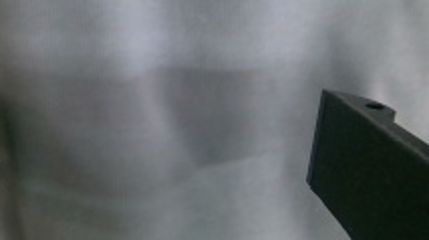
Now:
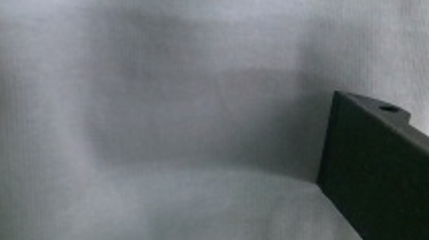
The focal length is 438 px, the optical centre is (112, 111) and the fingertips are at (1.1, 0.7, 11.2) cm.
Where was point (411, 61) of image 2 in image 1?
[416, 45]
